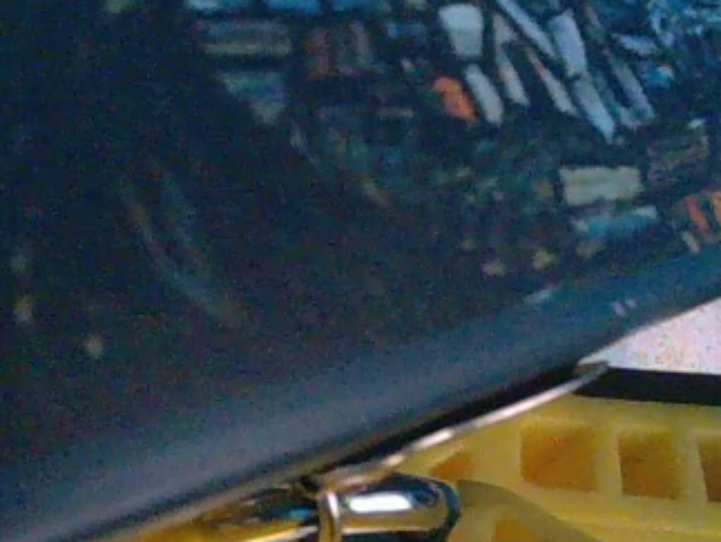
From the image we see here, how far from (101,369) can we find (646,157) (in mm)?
50

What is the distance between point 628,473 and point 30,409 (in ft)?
0.324

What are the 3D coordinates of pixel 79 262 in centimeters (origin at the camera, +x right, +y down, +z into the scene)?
(-1.6, -0.1, 5.0)

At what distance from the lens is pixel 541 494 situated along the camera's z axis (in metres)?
0.117

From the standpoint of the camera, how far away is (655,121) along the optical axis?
77mm

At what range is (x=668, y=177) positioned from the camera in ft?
0.248

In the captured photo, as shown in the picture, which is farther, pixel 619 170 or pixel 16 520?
pixel 619 170

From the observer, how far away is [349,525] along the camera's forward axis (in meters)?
0.085

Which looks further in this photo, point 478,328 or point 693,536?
point 693,536

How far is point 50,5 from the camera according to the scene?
0.052 metres

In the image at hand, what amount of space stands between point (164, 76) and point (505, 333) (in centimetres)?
2.9

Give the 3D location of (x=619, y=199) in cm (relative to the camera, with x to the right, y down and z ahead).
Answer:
(2.1, -0.6, 7.2)

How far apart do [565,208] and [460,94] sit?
1.2 cm

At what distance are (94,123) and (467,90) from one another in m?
0.029

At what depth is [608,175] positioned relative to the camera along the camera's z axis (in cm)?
7.2

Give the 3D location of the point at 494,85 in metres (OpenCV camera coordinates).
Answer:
(0.011, -0.015, 0.069)

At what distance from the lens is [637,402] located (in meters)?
0.126

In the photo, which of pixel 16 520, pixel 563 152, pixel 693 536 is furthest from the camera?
pixel 693 536

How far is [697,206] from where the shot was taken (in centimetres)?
7.6

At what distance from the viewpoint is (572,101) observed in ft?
0.239

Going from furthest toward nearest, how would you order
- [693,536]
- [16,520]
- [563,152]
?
1. [693,536]
2. [563,152]
3. [16,520]

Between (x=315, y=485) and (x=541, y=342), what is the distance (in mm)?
29

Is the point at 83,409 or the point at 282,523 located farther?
the point at 282,523
